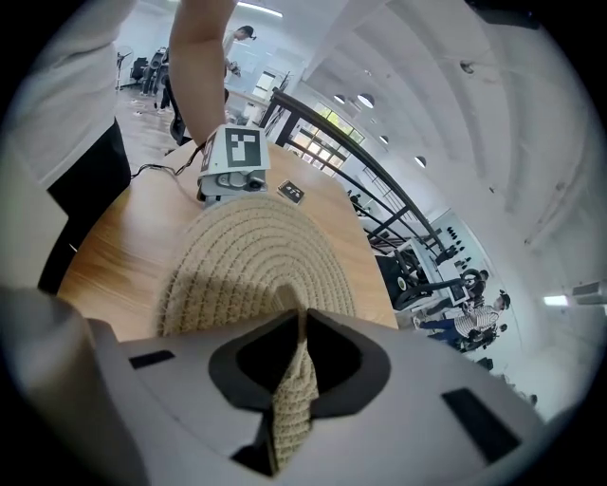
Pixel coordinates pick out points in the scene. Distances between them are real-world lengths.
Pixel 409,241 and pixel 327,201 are 1.557m apart.
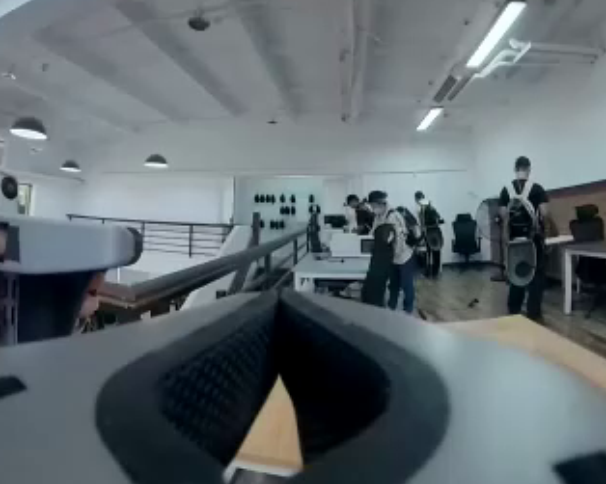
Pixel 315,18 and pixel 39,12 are 2.959m apart.
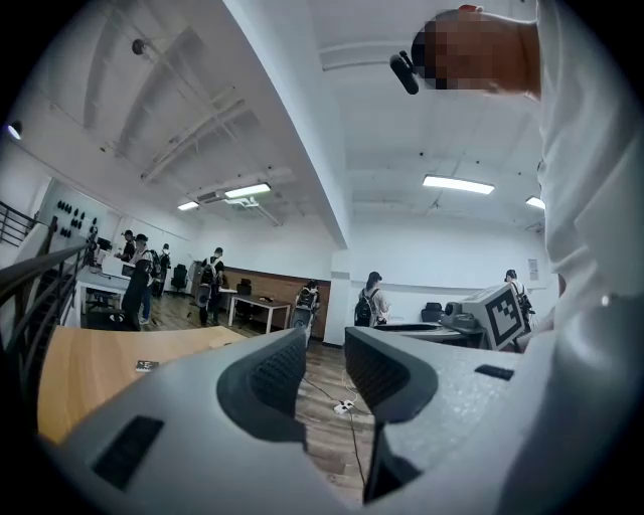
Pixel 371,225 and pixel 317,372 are 3.131m apart.
